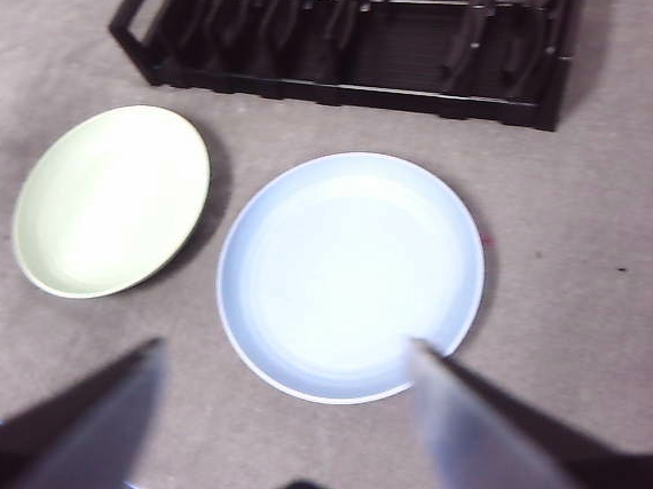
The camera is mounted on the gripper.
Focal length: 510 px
- Relative to where the hand is now, is the blue plate @ x=351, y=274 left or right?
- Right.
- To aim at the plate rack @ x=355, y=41, where should the TCP go, across and up or down? (Unit: cm)
- Right by 5.7 cm; up by 7.9 cm.
- Along the gripper's axis, how far is the plate rack ahead of the jaws? (Unit: cm)
- 40.9 cm.
- In this image, how far are the gripper's fingertips from the green plate @ x=111, y=198? (Unit: cm)
- 41.7 cm.
- find the forward offset of the blue plate @ x=351, y=274 from the fingertips along the gripper's pointing direction
(Unit: cm)
- 25.6 cm.
